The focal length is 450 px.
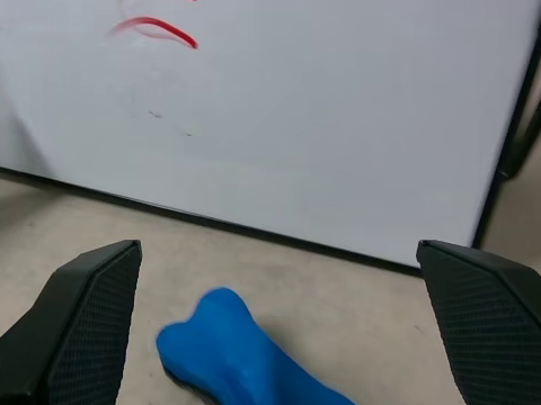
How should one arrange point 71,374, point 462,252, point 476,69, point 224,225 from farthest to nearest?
point 224,225
point 476,69
point 462,252
point 71,374

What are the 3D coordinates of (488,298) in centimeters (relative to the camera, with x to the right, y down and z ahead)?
(3.7, 1.7, 7.9)

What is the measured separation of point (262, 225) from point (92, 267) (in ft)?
0.463

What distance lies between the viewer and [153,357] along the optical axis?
0.553 ft

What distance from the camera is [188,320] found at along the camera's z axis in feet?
0.521

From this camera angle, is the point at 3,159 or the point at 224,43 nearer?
the point at 224,43

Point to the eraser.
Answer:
(260, 394)

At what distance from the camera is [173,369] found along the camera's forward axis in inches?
6.08

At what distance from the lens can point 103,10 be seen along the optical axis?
0.189m

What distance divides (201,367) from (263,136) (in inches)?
3.78

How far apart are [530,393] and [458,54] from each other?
117 mm

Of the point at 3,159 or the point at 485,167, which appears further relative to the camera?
the point at 3,159

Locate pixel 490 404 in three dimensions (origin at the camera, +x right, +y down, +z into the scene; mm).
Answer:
(38, 35, 78)

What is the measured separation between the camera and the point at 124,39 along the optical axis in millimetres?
191

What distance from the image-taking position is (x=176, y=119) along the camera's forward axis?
20.0 centimetres

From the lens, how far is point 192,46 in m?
0.182

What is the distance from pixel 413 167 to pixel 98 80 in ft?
0.478

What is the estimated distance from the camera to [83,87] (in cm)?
20.9
